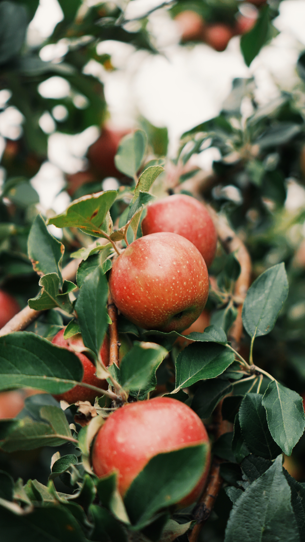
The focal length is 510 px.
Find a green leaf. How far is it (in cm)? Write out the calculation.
Location: (92, 310)
Edges: (97, 357), (98, 267)
Span in the image = √((98 − 97)² + (357 − 267)²) = 90 px
Physical span ≈ 6.7 cm
Distance from the camera = focal length × physical span / span in the image = 510 × 6.7 / 90 = 38.0 cm
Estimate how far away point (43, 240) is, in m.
0.471
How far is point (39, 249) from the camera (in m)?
0.467
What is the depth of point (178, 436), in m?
0.351
